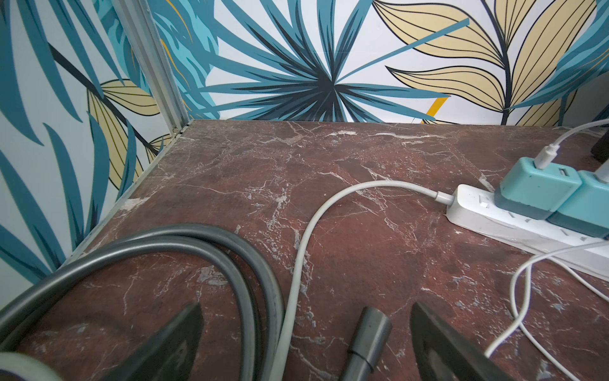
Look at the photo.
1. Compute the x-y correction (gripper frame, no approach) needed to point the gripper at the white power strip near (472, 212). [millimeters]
right: 175 millimeters, down: 30 millimeters
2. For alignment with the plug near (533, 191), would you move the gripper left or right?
right
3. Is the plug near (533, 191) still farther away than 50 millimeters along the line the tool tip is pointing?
yes
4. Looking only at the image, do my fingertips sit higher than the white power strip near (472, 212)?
no
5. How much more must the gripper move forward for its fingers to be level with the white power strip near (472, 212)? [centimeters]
12.4 centimeters
